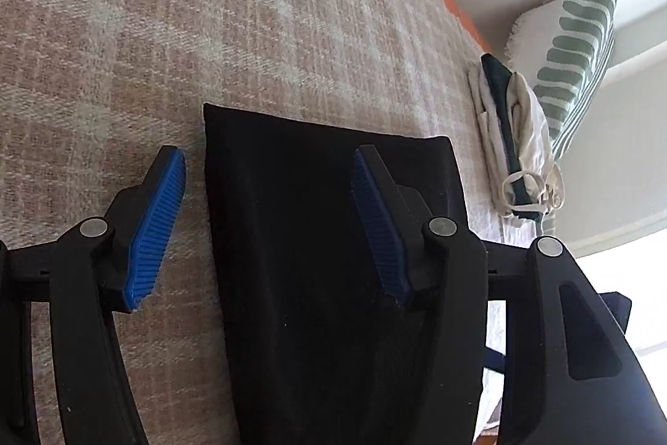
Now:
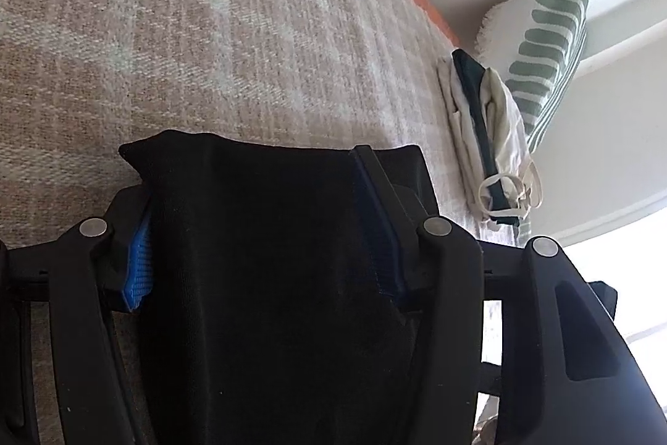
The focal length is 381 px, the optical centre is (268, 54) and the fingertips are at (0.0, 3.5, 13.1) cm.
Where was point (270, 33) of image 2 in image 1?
[325, 33]
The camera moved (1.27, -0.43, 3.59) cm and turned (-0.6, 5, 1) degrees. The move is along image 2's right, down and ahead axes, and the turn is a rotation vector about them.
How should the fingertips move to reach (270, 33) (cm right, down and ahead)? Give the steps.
In image 1: (325, 33)
Lens distortion: small
With the camera's turn undone = (325, 33) rotated by (0.6, -5, -1) degrees = (291, 29)
Disparity in x = 291 - 270 = 21 px
Pixels from centre = 291 - 268 = 23 px
Depth = (focal length * move right - pixels from centre * move ahead) / disparity = (381 * 1.27 - 23 * 3.59) / 21 = (483.87 - 82.57) / 21 = 401.3 / 21 = 19.1 cm
Right of the camera = (x - centre x) * depth / focal length = (270 - 268) * 19.1 / 381 = 0.1 cm
Down from the camera = (y - centre y) * depth / focal length = (33 - 54) * 19.1 / 381 = -1.1 cm
Offset = (right, down, depth) - fingertips = (0.1, -1.1, 19.1) - (0.0, 3.5, 13.1) = (0.1, -4.6, 6.0) cm
Between the fingers? no
